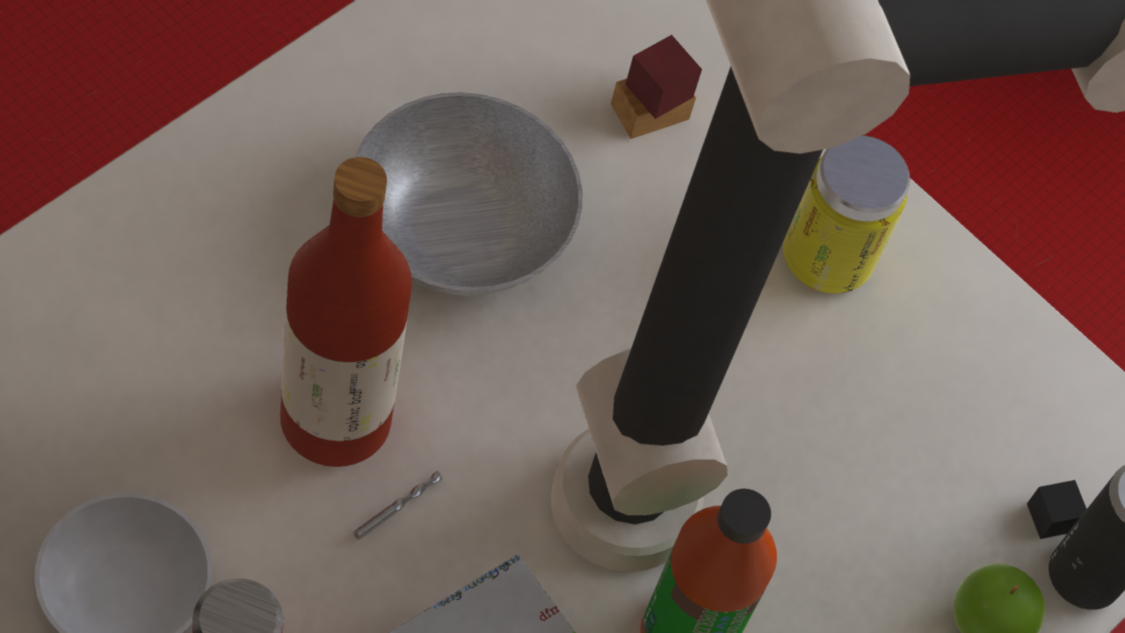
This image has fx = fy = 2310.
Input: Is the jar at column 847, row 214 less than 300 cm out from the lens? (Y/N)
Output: Y.
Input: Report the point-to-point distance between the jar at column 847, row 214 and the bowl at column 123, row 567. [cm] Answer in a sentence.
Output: From the jar at column 847, row 214 to the bowl at column 123, row 567 it is 54 cm.
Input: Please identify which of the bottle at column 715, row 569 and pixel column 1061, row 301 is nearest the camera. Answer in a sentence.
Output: Of the bottle at column 715, row 569 and pixel column 1061, row 301, the lower depth value goes to the bottle at column 715, row 569.
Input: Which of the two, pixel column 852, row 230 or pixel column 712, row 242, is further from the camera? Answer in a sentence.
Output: From the camera's viewpoint, the farther of pixel column 852, row 230 and pixel column 712, row 242 is pixel column 852, row 230.
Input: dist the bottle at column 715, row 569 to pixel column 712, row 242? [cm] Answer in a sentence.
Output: The distance separating the bottle at column 715, row 569 and pixel column 712, row 242 is roughly 25 cm.
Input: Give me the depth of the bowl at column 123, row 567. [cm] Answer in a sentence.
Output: The bowl at column 123, row 567 has a depth from the camera of 150 cm.
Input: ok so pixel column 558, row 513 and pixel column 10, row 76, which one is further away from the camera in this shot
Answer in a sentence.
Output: Depth comparison of pixel column 558, row 513 and pixel column 10, row 76: the farther is pixel column 10, row 76.
